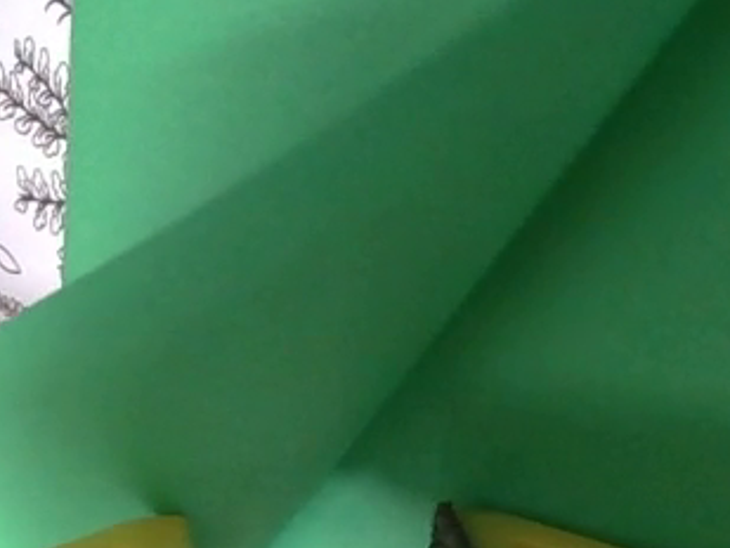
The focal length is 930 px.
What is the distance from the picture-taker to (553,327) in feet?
0.283

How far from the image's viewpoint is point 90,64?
0.368ft

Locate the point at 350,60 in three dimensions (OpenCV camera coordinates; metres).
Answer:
(-0.001, -0.021, 0.089)

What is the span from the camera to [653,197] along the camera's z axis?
78 millimetres

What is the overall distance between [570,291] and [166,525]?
0.043m

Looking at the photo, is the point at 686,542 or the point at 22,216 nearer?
the point at 686,542

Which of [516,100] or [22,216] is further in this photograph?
[22,216]

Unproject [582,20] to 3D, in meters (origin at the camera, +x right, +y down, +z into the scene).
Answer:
(0.018, -0.021, 0.077)

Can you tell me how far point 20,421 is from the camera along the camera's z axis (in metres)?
0.094

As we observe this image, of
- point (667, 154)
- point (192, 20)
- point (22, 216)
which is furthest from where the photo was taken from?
point (22, 216)

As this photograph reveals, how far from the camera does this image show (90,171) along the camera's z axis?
0.384ft

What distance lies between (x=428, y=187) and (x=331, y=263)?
13mm

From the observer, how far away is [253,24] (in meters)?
0.094

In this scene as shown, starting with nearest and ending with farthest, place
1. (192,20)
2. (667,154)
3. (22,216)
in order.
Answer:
(667,154), (192,20), (22,216)

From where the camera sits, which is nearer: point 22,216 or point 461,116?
point 461,116

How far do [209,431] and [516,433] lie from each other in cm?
3.1

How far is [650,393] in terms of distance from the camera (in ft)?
0.267

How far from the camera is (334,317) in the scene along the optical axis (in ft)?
0.309

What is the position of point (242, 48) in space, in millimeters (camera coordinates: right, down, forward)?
(-13, -24, 95)

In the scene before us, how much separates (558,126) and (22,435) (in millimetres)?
62

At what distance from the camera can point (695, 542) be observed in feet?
0.269

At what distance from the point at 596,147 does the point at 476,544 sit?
0.118 feet
